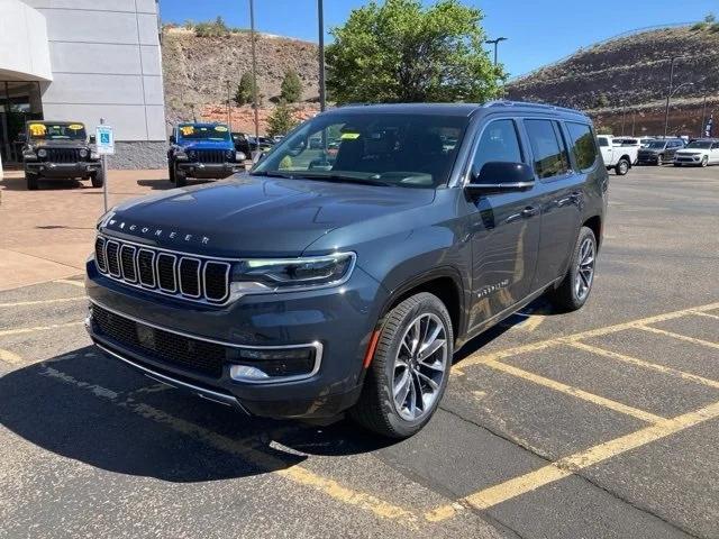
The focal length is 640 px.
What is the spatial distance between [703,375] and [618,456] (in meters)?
1.66

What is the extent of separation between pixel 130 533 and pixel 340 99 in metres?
32.4

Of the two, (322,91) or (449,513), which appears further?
(322,91)

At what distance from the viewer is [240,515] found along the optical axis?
115 inches

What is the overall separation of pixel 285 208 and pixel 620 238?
947 cm

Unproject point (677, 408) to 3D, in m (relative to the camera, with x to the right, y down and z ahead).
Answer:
(2.06, 0.90, 4.14)

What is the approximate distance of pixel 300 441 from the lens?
365 cm

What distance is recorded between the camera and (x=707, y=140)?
3959 centimetres

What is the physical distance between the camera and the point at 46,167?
18594 mm

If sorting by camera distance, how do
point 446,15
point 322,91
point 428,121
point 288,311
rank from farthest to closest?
point 446,15 → point 322,91 → point 428,121 → point 288,311

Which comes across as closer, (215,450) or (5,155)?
(215,450)

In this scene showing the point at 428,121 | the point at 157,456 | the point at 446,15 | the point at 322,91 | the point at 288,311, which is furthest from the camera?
the point at 446,15

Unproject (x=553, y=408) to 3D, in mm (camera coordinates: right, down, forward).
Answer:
(1246, 892, 4117)

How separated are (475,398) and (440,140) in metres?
1.71

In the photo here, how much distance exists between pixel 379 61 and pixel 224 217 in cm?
2816

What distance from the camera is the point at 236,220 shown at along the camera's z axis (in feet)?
10.4

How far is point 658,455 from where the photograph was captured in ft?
11.6

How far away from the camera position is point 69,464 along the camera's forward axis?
11.1 ft

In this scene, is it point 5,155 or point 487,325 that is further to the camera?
point 5,155

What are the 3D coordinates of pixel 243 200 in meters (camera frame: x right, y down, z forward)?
(-0.65, -0.38, 3.55)

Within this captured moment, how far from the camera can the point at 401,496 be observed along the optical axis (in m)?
3.09

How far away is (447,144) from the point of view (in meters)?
4.12

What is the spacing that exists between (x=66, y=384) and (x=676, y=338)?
4.92 metres
